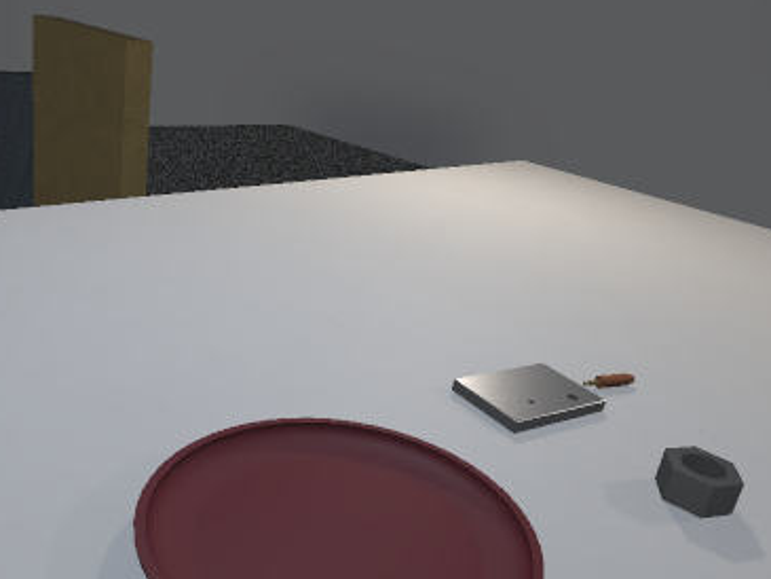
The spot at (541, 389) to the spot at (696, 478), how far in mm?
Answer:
~126 millimetres.
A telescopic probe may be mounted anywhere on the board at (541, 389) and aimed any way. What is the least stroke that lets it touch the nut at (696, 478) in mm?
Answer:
~70 millimetres.
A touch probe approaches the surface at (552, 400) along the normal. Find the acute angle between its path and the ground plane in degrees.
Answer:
~89 degrees.
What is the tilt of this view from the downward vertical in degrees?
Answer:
~71 degrees.
